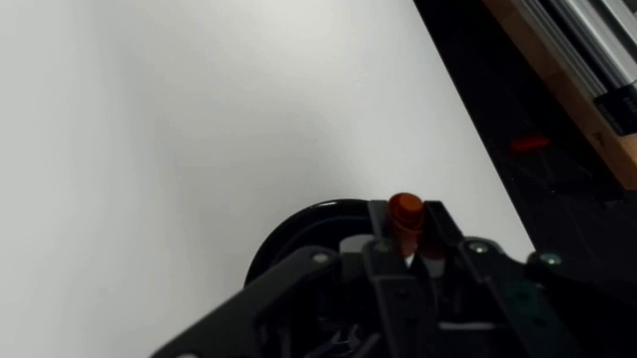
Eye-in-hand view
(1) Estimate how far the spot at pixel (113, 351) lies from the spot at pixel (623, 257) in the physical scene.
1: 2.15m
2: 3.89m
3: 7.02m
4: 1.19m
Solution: 4
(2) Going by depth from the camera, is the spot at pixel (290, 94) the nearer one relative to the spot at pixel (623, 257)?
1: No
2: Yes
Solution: 2
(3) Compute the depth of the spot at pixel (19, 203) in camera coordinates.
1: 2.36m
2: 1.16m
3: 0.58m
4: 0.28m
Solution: 4
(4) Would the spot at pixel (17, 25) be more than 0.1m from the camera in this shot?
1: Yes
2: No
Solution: 1
